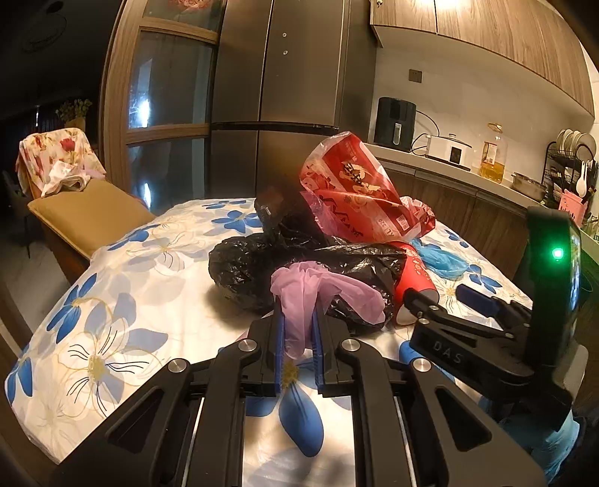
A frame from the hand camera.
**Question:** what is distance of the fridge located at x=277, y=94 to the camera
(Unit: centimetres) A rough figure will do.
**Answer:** Roughly 85 centimetres.

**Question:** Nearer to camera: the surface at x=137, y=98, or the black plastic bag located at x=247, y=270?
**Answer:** the black plastic bag located at x=247, y=270

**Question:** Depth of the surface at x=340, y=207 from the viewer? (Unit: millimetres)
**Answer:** It's roughly 253 millimetres from the lens.

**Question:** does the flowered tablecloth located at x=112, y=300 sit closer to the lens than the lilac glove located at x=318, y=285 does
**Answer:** Nope

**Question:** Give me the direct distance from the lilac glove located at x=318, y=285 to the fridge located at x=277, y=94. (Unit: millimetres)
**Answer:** Around 1006 millimetres, point to point.

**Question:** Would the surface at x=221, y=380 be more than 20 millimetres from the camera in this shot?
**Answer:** Yep

